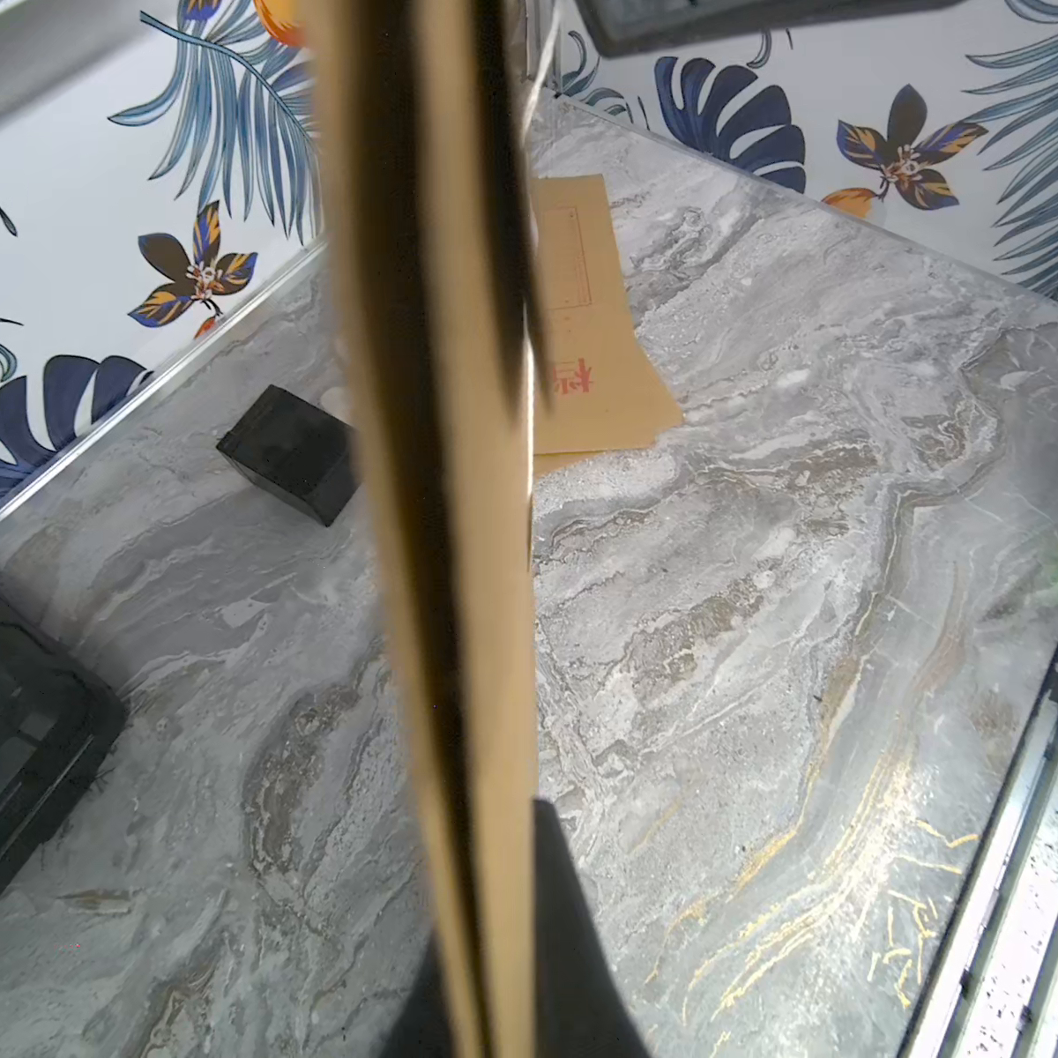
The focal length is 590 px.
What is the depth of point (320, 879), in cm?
37.6
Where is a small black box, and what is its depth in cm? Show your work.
Location: (287, 443)
Endpoints: (270, 491), (323, 410)
Size in pixels = √((323 − 270)² + (491 − 410)²) = 97 px
True size ≈ 7.4 cm
Distance = focal length × true size / size in pixels = 590 × 7.4 / 97 = 45.0 cm
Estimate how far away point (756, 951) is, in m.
0.346
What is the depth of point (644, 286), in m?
0.583
